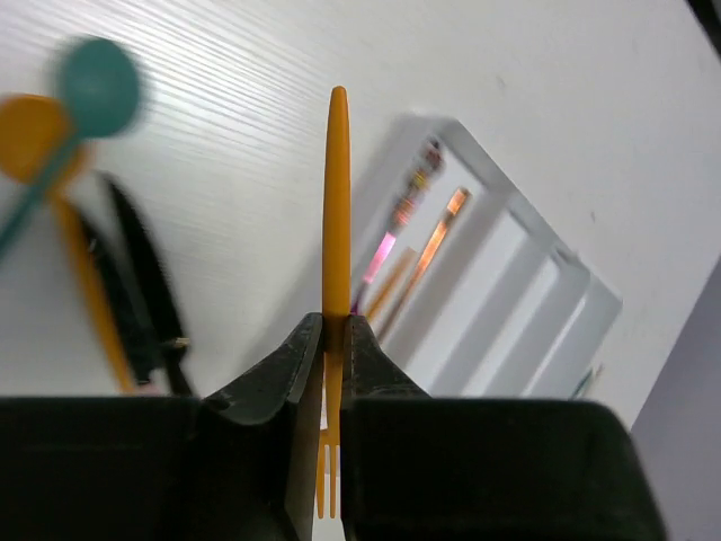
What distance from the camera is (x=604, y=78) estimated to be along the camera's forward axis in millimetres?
401

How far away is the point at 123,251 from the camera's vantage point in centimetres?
24.2

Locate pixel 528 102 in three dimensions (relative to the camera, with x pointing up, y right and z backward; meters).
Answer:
(0.143, 0.146, -0.363)

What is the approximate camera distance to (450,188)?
34.7 cm

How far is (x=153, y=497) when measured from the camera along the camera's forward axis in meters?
0.03

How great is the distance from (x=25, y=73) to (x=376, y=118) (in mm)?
192

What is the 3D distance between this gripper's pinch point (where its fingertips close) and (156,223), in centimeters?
15.1

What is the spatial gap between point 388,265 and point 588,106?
9.81 inches

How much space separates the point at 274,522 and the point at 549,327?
1.439 feet

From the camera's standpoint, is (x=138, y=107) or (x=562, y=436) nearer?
(x=562, y=436)

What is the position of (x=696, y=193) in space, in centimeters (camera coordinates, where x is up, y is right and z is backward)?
(10.7, 45.3, -57.5)

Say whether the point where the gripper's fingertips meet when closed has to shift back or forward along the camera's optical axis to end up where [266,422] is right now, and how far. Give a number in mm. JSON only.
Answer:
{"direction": "back", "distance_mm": 98}

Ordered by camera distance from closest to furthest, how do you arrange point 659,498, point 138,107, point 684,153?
point 138,107, point 684,153, point 659,498

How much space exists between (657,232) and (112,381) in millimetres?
618

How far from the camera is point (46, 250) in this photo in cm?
22.4

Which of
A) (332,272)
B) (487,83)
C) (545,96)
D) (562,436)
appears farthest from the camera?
(545,96)

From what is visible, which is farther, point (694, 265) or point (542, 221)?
point (694, 265)

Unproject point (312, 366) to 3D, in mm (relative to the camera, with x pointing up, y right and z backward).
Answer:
(-21, -9, -99)

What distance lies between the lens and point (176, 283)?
0.27 meters

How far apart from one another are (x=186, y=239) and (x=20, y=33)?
0.389 feet

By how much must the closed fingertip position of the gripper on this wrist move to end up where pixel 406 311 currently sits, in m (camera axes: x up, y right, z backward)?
(-0.014, 0.050, -0.217)

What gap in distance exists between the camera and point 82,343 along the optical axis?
24.8 cm

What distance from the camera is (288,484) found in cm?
6.6

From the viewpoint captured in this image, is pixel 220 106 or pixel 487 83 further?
pixel 487 83

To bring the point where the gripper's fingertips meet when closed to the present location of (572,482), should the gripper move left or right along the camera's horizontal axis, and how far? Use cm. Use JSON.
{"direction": "right", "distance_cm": 2.1}

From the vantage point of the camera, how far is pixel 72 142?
20.5 cm

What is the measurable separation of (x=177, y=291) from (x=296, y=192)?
0.315 ft
